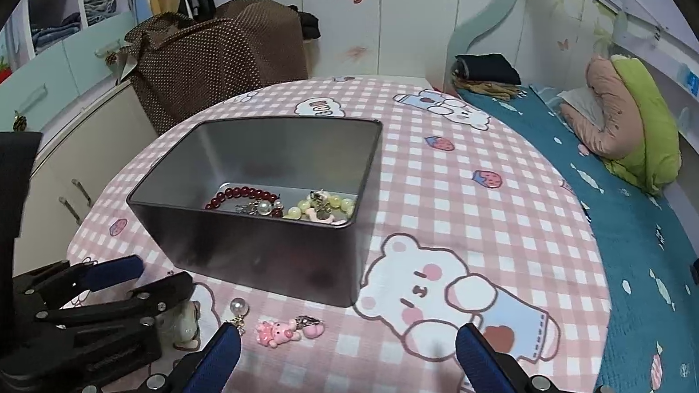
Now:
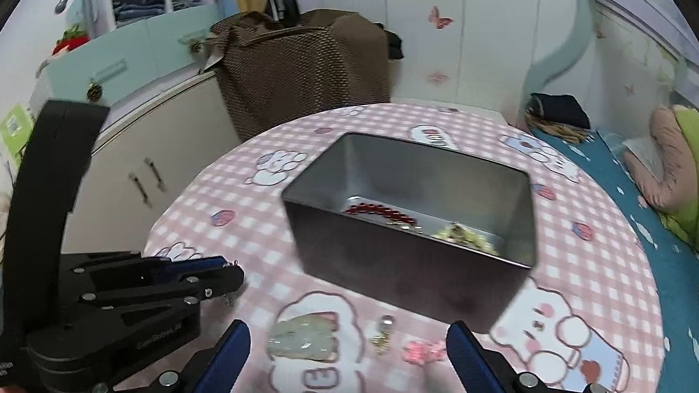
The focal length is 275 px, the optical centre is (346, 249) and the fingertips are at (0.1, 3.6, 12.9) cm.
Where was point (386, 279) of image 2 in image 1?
[241, 263]
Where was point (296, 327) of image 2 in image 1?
[164, 320]
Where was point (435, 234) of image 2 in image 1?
[294, 206]
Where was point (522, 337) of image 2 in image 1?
[397, 306]
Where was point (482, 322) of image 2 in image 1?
[341, 295]
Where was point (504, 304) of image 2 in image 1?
[349, 271]
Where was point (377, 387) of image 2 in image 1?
[234, 373]
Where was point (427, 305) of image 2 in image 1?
[282, 284]
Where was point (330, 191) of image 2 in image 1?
[199, 182]
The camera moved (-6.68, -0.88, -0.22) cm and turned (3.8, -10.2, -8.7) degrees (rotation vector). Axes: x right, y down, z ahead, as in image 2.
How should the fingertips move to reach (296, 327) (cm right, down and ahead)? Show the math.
Same point in image 1: (164, 320)
Lens distortion: too large to triangulate
Depth by eye ≈ 16.5 cm
Right of the camera ≈ -3.1 cm
Down from the camera ≈ 4.9 cm
Offset = (right, down, depth) - fingertips = (-3.1, 4.9, 16.5) - (0.1, 3.6, 12.9) = (-3.2, 1.3, 3.6) cm
If I closed now, would that point be between the fingertips? no
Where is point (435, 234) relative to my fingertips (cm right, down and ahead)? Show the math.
Same point in image 1: (294, 206)
Lens distortion: small
Without the rotation = (294, 206) rotated by (-3.8, 10.2, 8.7) degrees = (349, 222)
Shift in x = 349 - 435 = -86 px
Pixels from centre = 349 - 346 = 3 px
Depth = (focal length · move right - pixels from centre · move ahead) / shift = (275 · (-6.68) - 3 · (-0.22)) / (-86) = (-1837 - (-0.66)) / (-86) = -1836.34 / (-86) = 21.4 cm
Right of the camera ≈ 7.3 cm
Down from the camera ≈ -1.3 cm
Offset = (right, down, depth) - fingertips = (7.3, -1.3, 21.4) - (0.1, 3.6, 12.9) = (7.2, -4.9, 8.5) cm
If I closed now, would that point be between the fingertips? no
